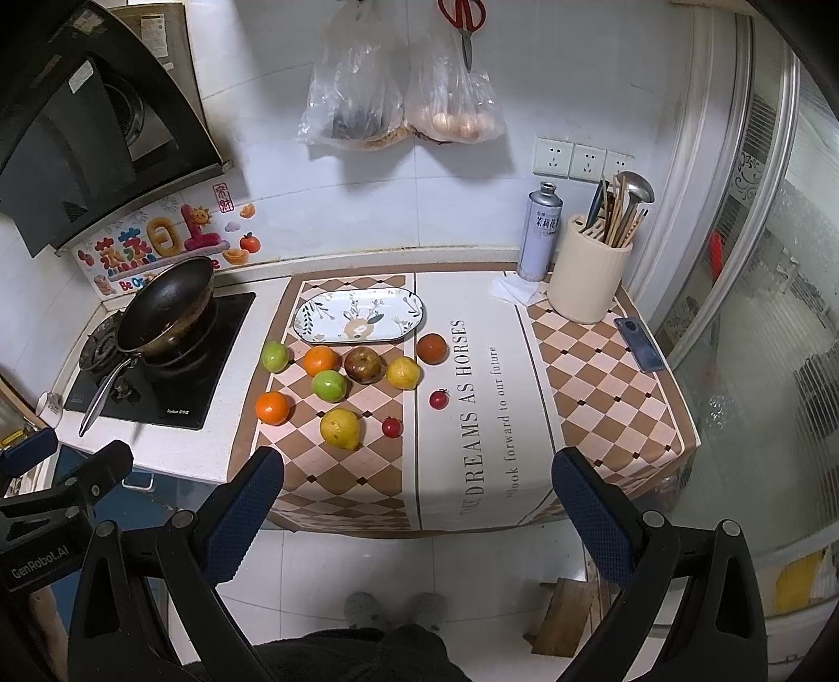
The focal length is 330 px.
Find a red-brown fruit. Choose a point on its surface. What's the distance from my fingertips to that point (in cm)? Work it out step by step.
Where the fingertips would meet: at (420, 445), depth ≈ 12.9 cm
Red-brown fruit: at (431, 348), depth ≈ 57.3 cm
Forward = object depth - fingertip depth = 57.3 - 12.9 = 44.4 cm
Right of the fingertips ≈ 2.4 cm
Down from the fingertips ≈ -5.1 cm
Straight-line distance = sqrt(forward^2 + right^2 + down^2) = sqrt(44.4^2 + 2.4^2 + (-5.1)^2) = 44.8 cm
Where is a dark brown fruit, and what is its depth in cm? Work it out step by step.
Pixel: (362, 363)
Edge pixels: (345, 357), (383, 374)
Size in pixels = sqrt((383 - 345)^2 + (374 - 357)^2) = 42 px
Physical size ≈ 7.3 cm
Depth = focal length * physical size / size in pixels = 330 * 7.3 / 42 = 57.4 cm
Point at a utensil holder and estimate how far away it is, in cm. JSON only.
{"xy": [590, 281], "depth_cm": 57.0}
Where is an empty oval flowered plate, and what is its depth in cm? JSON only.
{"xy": [359, 316], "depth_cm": 68.2}
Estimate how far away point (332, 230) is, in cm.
72.7
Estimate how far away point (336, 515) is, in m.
0.529
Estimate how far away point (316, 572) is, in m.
0.973
